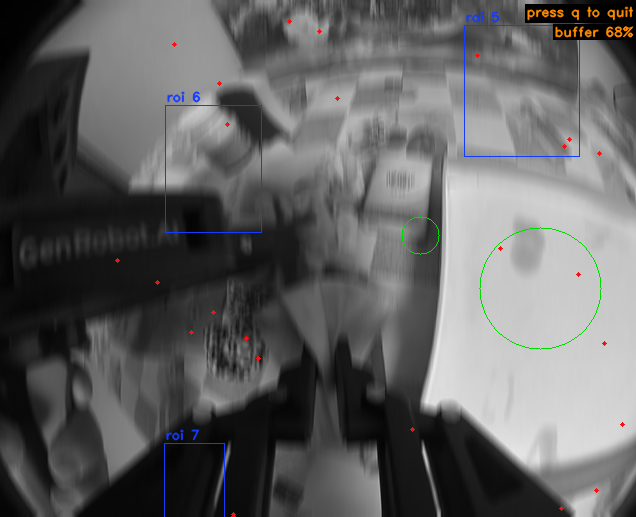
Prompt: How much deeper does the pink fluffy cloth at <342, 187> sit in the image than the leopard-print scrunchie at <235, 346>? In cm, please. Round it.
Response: 3 cm

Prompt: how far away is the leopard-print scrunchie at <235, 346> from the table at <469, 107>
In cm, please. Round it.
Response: 32 cm

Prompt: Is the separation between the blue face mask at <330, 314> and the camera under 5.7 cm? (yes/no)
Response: No

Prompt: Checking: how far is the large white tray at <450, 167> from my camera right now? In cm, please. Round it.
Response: 15 cm

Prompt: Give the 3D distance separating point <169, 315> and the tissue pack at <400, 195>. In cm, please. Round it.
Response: 18 cm

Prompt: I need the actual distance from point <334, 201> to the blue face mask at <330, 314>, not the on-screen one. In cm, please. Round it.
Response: 9 cm

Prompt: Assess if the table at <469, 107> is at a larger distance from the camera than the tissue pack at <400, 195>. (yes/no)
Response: Yes

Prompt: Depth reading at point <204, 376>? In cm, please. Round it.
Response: 20 cm

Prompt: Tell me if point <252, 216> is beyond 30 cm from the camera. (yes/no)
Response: No

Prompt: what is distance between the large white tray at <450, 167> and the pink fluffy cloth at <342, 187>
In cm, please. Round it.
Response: 8 cm

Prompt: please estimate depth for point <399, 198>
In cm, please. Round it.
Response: 16 cm

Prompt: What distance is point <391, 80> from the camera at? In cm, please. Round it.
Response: 24 cm

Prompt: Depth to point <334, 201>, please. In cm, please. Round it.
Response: 17 cm

